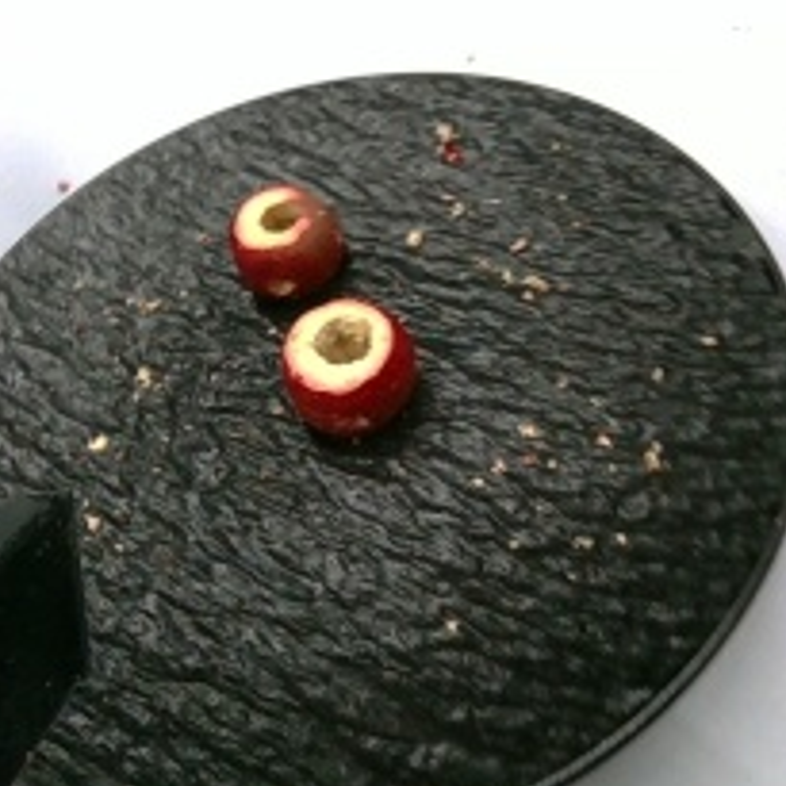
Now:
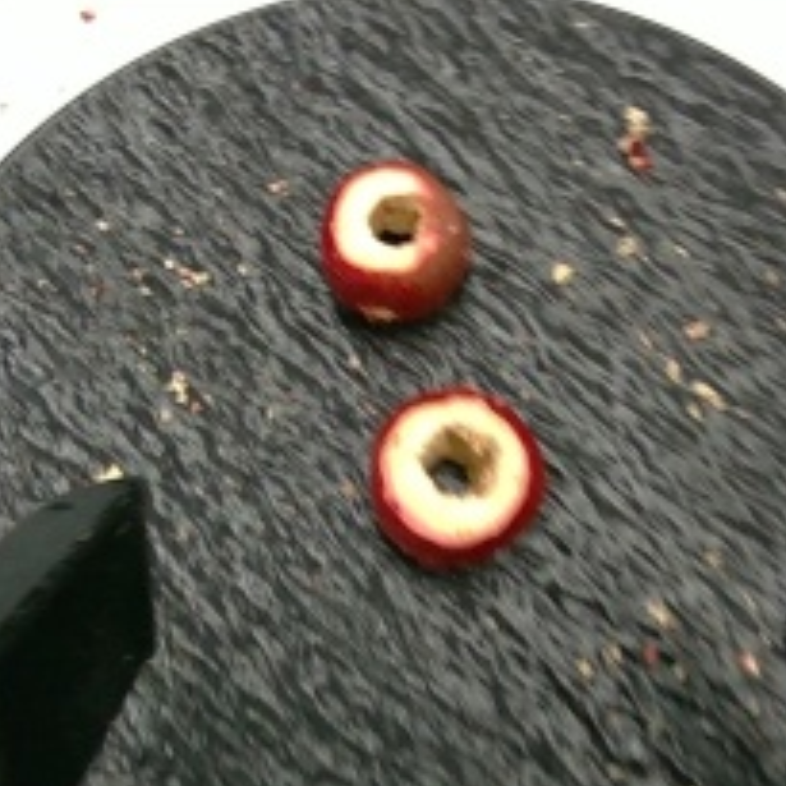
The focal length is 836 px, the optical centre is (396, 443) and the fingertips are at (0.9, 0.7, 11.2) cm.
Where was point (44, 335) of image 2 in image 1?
[40, 364]
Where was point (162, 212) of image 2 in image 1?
[121, 270]
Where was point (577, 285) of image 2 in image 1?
[426, 244]
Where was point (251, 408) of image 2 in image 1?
[199, 377]
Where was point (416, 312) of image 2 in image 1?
[310, 281]
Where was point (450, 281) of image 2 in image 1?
[327, 250]
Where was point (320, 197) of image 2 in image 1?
[228, 226]
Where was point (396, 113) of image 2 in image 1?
[279, 174]
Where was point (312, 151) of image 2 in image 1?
[224, 211]
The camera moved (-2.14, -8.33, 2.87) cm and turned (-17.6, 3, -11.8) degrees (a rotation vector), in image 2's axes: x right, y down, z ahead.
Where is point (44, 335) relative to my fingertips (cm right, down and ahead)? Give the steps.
Match in image 1: (40, 364)
Lens distortion: small
Corrected for the turn = (40, 364) rotated by (17.6, -3, 11.8) degrees = (4, -4)
Parallax in y = -4 - 335 = -339 px
Pixels from centre = -4 - 443 = -447 px
Depth = (focal length * move down - pixels from centre * move ahead) / parallax = (836 * (-8.33) - (-447) * 2.87) / (-339) = (-6963.88 - (-1282.89)) / (-339) = -5680.99 / (-339) = 16.8 cm
Right of the camera = (x - centre x) * depth / focal length = (44 - 396) * 16.8 / 836 = -7.1 cm
Down from the camera = (y - centre y) * depth / focal length = (335 - 443) * 16.8 / 836 = -2.2 cm
Offset = (right, down, depth) - fingertips = (-7.1, -2.2, 16.8) - (0.9, 0.7, 11.2) = (-8.0, -2.9, 5.6) cm
Between the fingers? no
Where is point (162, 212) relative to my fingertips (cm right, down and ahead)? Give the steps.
Match in image 1: (121, 270)
Lens distortion: small
Corrected for the turn = (121, 270) rotated by (17.6, -3, 11.8) degrees = (107, -101)
Parallax in y = -101 - 212 = -313 px
Pixels from centre = -101 - 443 = -544 px
Depth = (focal length * move down - pixels from centre * move ahead) / parallax = (836 * (-8.33) - (-544) * 2.87) / (-313) = (-6963.88 - (-1561.28)) / (-313) = -5402.6 / (-313) = 17.3 cm
Right of the camera = (x - centre x) * depth / focal length = (162 - 396) * 17.3 / 836 = -4.8 cm
Down from the camera = (y - centre y) * depth / focal length = (212 - 443) * 17.3 / 836 = -4.8 cm
Offset = (right, down, depth) - fingertips = (-4.8, -4.8, 17.3) - (0.9, 0.7, 11.2) = (-5.7, -5.5, 6.1) cm
Between the fingers? no
